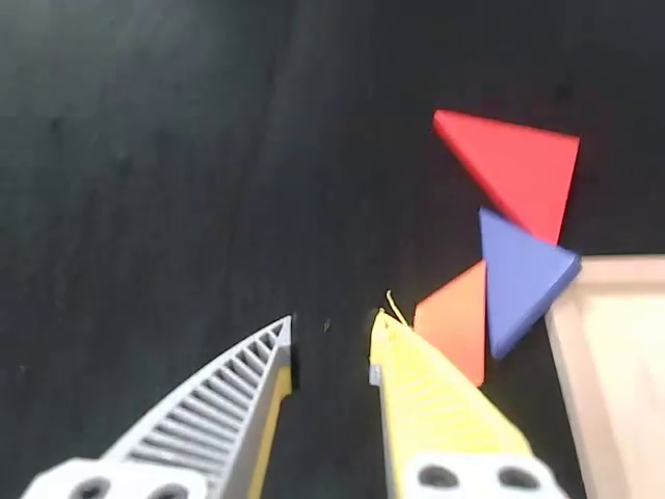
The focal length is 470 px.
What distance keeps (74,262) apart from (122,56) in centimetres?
13.7

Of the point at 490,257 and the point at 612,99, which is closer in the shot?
the point at 490,257

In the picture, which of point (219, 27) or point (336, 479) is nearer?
point (336, 479)

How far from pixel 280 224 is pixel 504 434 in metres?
0.140

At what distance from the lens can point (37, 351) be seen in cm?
18.5

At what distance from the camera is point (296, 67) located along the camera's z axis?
0.260m

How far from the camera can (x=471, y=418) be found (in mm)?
90

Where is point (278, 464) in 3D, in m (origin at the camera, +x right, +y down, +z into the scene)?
(-0.018, 0.071, 0.157)

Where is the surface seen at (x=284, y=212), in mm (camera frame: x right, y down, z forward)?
(-21, -17, 210)

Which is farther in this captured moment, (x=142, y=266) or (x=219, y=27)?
(x=219, y=27)

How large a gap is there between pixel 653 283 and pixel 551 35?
0.154 meters

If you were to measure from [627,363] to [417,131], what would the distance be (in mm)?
132

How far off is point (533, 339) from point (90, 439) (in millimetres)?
163

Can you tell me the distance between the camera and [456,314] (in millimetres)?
174

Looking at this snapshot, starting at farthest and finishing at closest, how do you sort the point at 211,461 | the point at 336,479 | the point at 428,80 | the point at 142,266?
the point at 428,80 → the point at 142,266 → the point at 336,479 → the point at 211,461

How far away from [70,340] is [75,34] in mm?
203

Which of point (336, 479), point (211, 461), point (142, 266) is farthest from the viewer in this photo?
point (142, 266)

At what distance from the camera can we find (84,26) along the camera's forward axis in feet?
0.957

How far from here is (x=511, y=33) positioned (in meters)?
0.263

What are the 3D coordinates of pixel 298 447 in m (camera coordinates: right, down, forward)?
(-0.011, 0.067, 0.160)

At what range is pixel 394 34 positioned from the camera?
269mm

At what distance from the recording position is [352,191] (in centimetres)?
21.3

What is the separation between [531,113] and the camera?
0.231 metres
